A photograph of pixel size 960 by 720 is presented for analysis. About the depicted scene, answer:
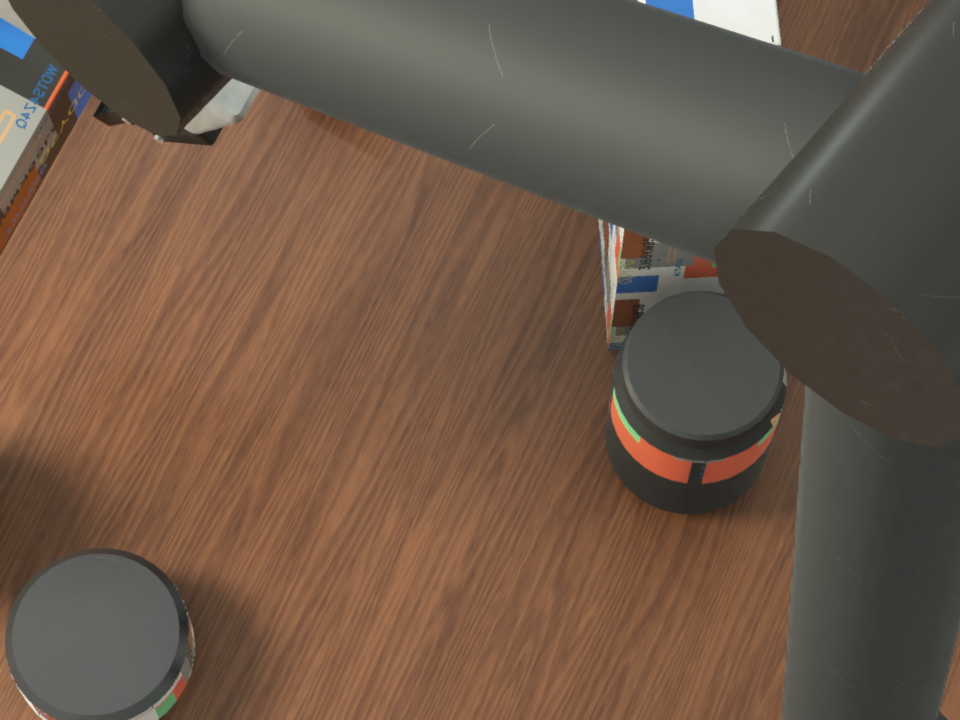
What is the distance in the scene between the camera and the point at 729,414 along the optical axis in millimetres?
1139

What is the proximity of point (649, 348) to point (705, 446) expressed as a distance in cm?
5.1

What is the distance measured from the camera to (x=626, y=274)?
117.5 centimetres

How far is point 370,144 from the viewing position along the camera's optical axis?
1303mm

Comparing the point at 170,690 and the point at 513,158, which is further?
the point at 170,690

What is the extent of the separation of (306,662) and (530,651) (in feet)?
0.35

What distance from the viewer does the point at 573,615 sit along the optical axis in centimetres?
121.0

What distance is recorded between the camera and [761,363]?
114.8 cm

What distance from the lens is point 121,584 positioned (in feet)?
3.87

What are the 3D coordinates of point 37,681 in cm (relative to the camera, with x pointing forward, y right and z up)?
(116.2, -20.2, -14.7)

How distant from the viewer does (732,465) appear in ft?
3.83

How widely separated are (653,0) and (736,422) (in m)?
0.23

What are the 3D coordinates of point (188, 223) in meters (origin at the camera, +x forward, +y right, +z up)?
(1.287, -0.147, 0.069)

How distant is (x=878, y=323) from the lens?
23.31 inches

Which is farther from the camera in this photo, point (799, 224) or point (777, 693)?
point (777, 693)

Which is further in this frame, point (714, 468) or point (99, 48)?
point (714, 468)

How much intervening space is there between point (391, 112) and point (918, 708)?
1.054 feet
